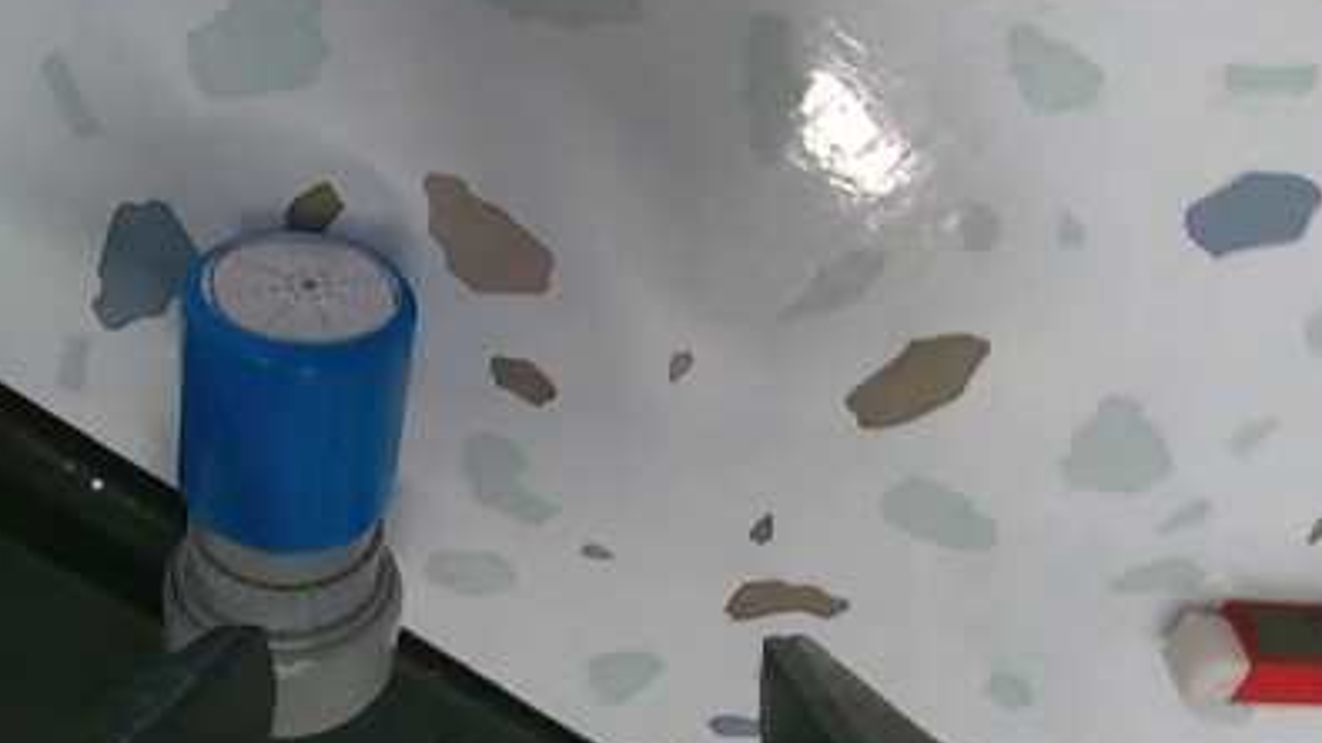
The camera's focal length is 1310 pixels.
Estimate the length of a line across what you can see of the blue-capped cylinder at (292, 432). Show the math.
Actual size ≈ 6.6 cm
Edges: (278, 734), (302, 236)
Size in pixels = √((302 − 278)² + (734 − 236)²) = 499 px
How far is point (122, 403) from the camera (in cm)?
18.0
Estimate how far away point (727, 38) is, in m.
0.144
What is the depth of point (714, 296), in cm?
16.8
